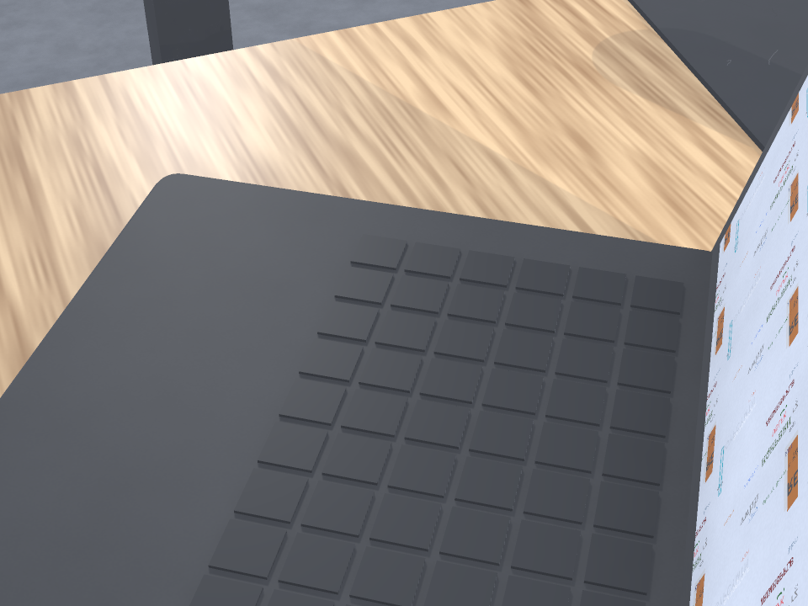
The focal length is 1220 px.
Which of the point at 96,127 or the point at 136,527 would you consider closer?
the point at 136,527

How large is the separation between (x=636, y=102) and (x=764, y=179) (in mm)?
155

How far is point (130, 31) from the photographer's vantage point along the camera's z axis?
93.22 inches

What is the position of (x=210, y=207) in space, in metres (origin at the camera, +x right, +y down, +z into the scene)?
(-0.070, -0.035, 0.440)

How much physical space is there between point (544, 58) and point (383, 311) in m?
0.206

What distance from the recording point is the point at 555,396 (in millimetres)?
363

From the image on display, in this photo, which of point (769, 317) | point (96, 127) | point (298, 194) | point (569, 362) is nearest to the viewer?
point (769, 317)

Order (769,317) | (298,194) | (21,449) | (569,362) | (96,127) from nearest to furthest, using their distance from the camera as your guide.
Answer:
(769,317) → (21,449) → (569,362) → (298,194) → (96,127)

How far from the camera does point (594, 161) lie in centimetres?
48.6

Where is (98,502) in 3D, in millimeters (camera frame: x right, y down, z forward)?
(-83, 54, 332)

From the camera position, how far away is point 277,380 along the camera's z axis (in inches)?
14.55

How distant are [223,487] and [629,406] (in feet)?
0.397

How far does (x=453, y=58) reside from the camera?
21.70 inches

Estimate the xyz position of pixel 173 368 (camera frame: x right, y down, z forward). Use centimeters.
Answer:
(-7.1, 2.0, 37.4)

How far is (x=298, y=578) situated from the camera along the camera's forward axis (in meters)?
0.311

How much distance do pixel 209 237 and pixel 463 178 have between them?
10.8 cm

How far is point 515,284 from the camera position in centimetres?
40.6

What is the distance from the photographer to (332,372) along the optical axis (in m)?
0.371

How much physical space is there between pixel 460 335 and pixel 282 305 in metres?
0.060

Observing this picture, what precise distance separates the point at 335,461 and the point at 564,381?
7.5cm

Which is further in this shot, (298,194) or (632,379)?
(298,194)

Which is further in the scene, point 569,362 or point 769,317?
point 569,362

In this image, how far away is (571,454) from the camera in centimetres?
34.5
